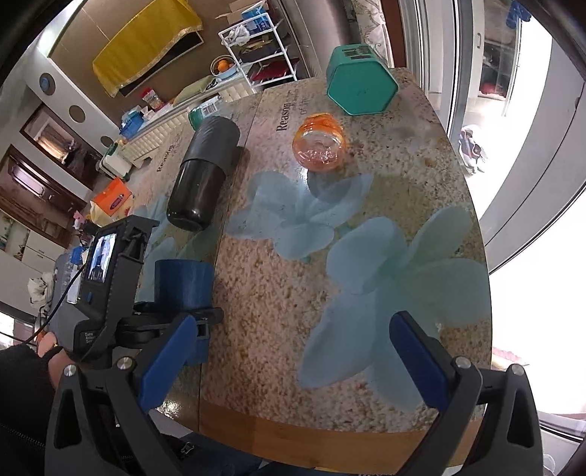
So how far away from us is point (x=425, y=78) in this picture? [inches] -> Its depth is about 38.8 in.
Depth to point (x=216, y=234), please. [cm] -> 31.4 cm or so.
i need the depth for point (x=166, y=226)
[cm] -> Estimated at 36.7 cm.
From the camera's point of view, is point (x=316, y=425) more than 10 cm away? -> yes
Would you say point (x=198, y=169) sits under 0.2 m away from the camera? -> no
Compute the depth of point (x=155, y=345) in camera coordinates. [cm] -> Approximately 7.7 cm.
